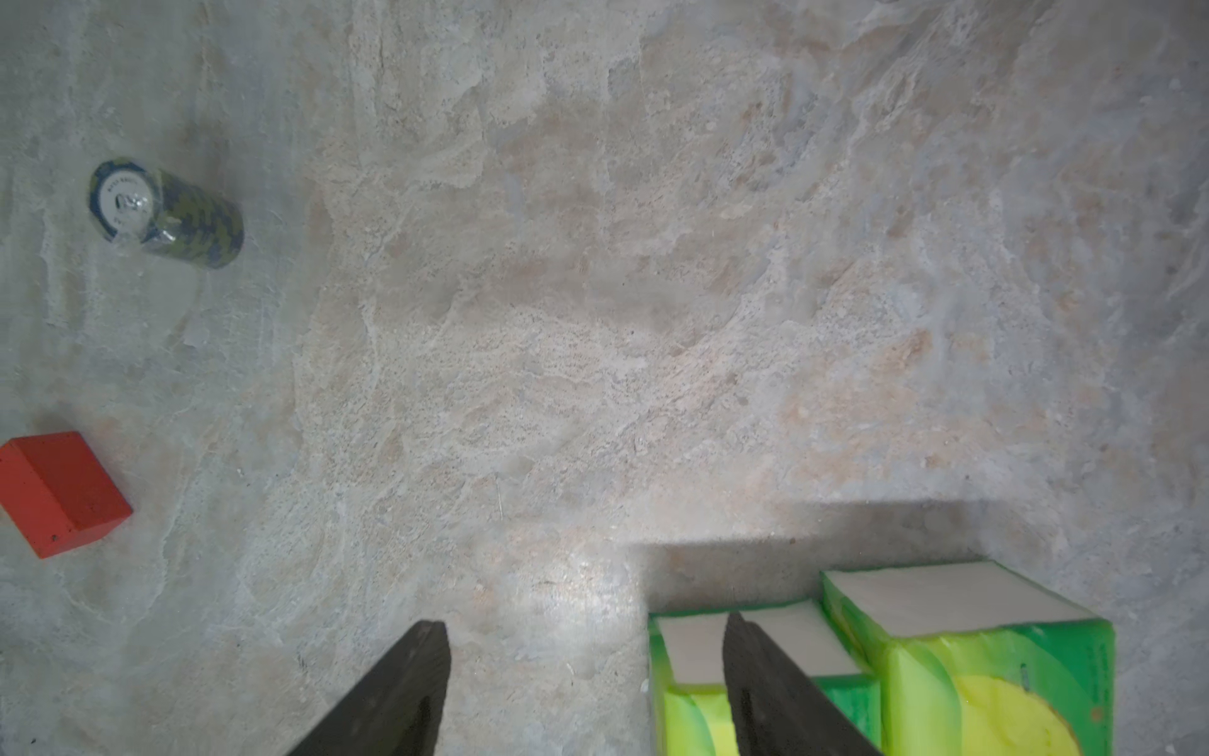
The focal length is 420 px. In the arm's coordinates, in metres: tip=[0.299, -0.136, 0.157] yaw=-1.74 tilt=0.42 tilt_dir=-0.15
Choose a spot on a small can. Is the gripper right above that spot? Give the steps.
Small can: pixel (145, 203)
Going straight down, the gripper lands at: (592, 474)
Error right in the image ≈ -0.206 m
Error up in the image ≈ 0.130 m
Image right, in the arm's axes = (cos(yaw), sin(yaw)) = (cos(-1.74), sin(-1.74)) = (-0.168, -0.986)
Image up, in the arm's axes = (-sin(yaw), cos(yaw)) = (0.986, -0.168)
Move = error right · image right + error up · image up = -0.206 · (-0.168, -0.986) + 0.130 · (0.986, -0.168) = (0.163, 0.181) m
Target = tip + move = (0.299, -0.136) + (0.163, 0.181) = (0.462, 0.045) m
Distance to move = √(0.163² + 0.181²) = 0.244 m
Lined up (within 0.02 m)? 0.244 ≥ 0.02, so no
